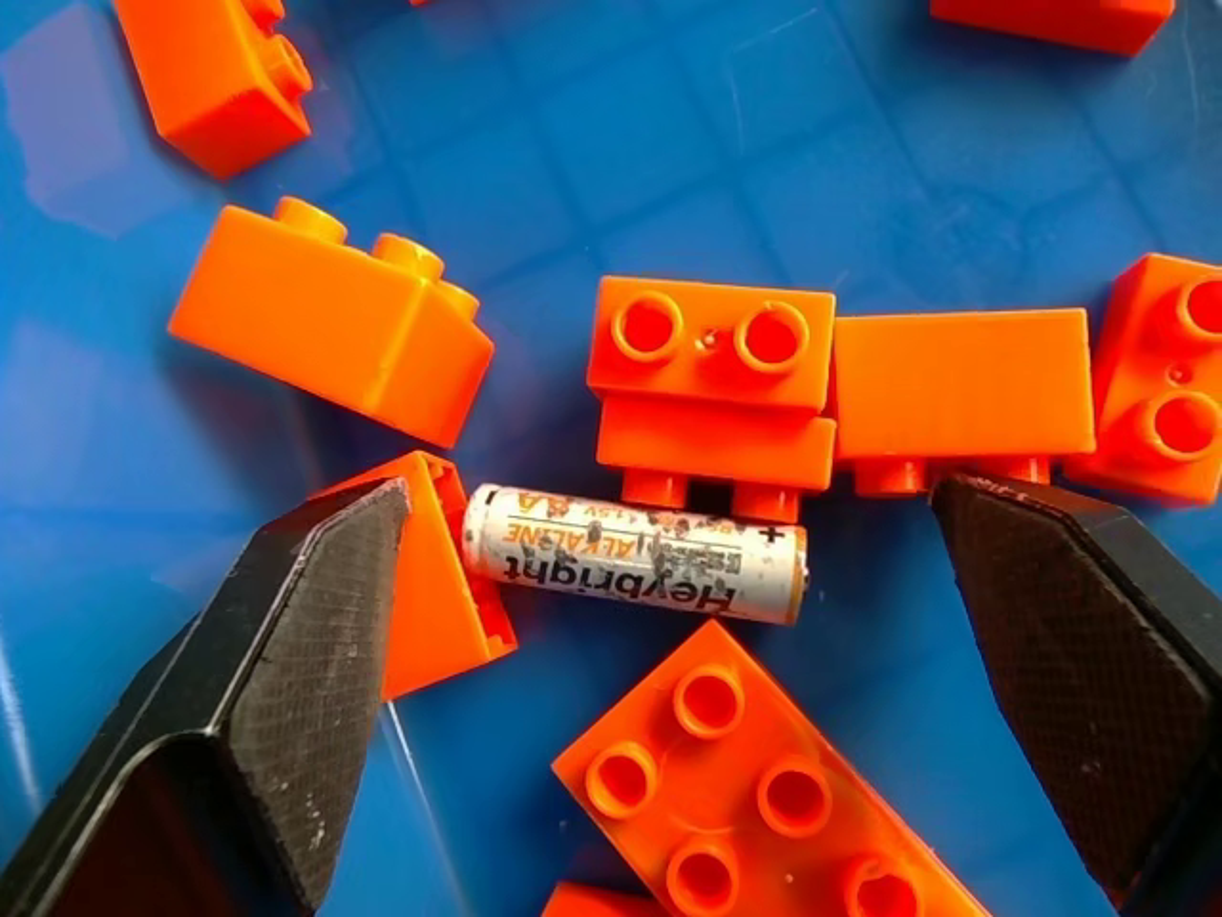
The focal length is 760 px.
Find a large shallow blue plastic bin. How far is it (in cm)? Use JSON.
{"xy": [867, 151], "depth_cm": 11.1}
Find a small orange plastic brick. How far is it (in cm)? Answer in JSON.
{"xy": [367, 333], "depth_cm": 9.0}
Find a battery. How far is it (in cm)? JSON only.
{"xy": [690, 562], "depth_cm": 9.4}
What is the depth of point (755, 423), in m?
0.094
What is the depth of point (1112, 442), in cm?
9.6
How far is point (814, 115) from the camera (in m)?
0.114
